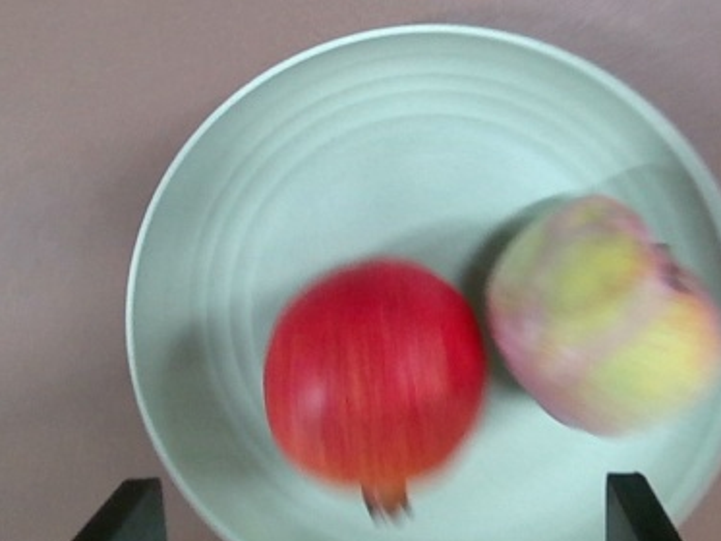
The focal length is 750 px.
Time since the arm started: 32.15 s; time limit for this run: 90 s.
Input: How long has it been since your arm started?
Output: 32.15 s
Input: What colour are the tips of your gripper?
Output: Your gripper tips are black.
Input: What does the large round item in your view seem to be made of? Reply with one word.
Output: Plastic
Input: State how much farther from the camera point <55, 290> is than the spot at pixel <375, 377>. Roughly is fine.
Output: 8 centimetres
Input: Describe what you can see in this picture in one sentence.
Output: A red pomegranate and a yellow and pink fruit sit on a pale green plate, with two gripper fingertips showing at the bottom edge.
